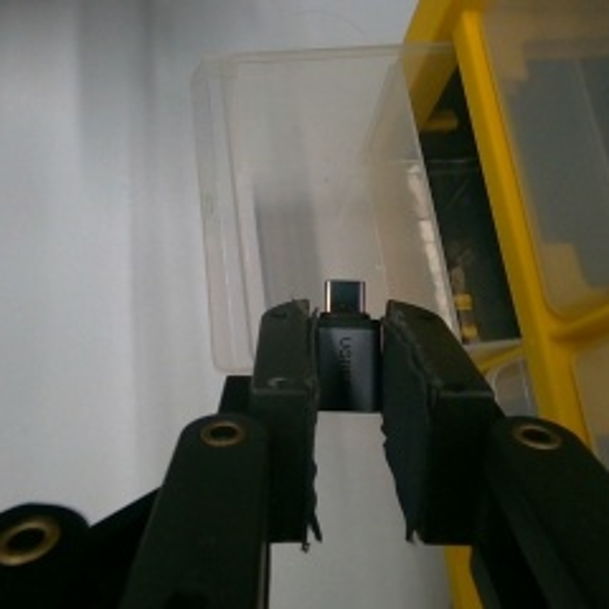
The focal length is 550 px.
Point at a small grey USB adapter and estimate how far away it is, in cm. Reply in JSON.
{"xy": [348, 333], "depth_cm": 9.5}
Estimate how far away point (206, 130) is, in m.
0.194
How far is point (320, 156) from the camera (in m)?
0.270
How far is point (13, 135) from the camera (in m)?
0.298
